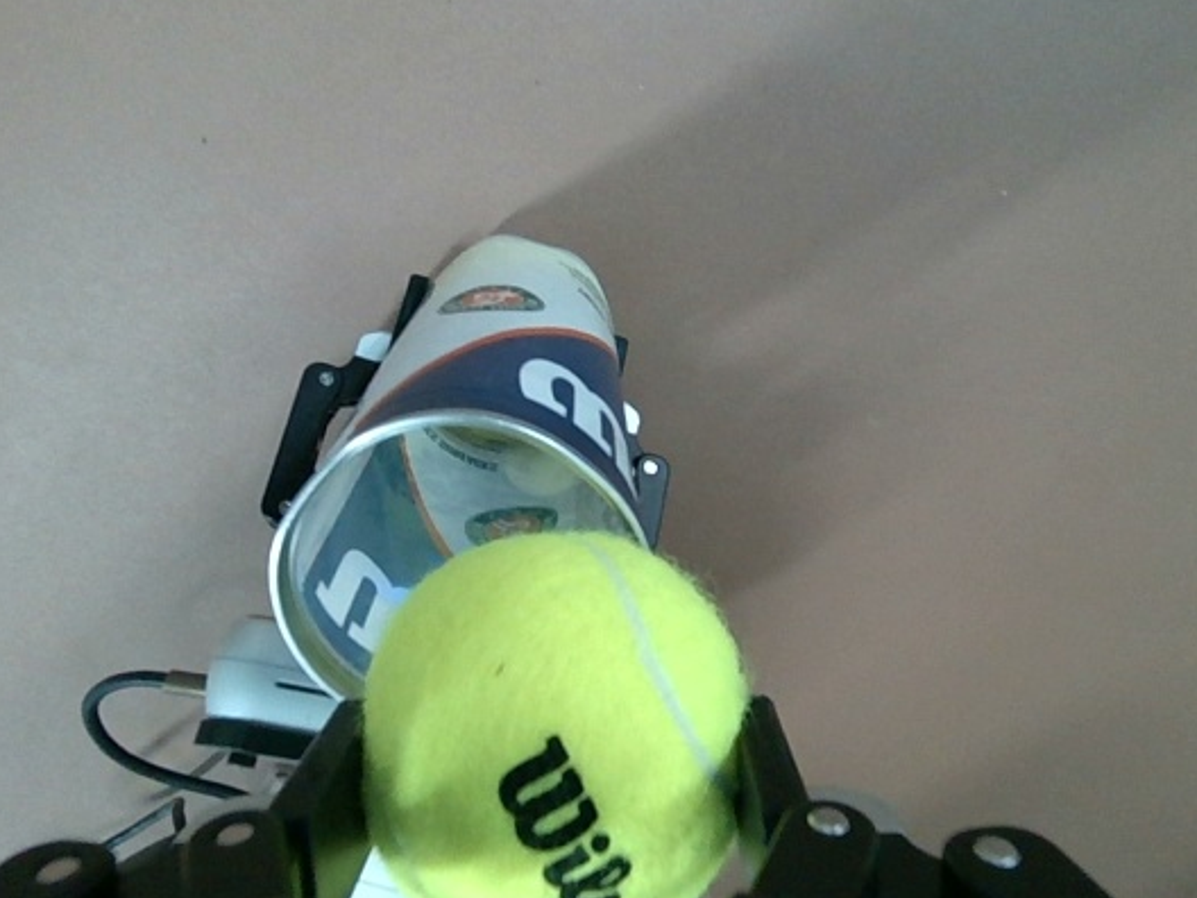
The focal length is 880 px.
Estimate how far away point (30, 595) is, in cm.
40.0
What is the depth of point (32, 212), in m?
0.340
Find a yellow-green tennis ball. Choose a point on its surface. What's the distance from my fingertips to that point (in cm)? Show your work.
Where the fingertips would meet: pixel (555, 733), depth ~ 16.4 cm
Yellow-green tennis ball: pixel (558, 688), depth ~ 12.0 cm
Ahead = object depth - fingertip depth = 12.0 - 16.4 = -4.4 cm
Right of the fingertips ~ 0.3 cm
Down from the fingertips ~ -2.2 cm
Straight-line distance = sqrt(ahead**2 + right**2 + down**2) = sqrt((-4.4)**2 + 0.3**2 + (-2.2)**2) = 4.9 cm
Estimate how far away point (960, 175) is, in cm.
34.8
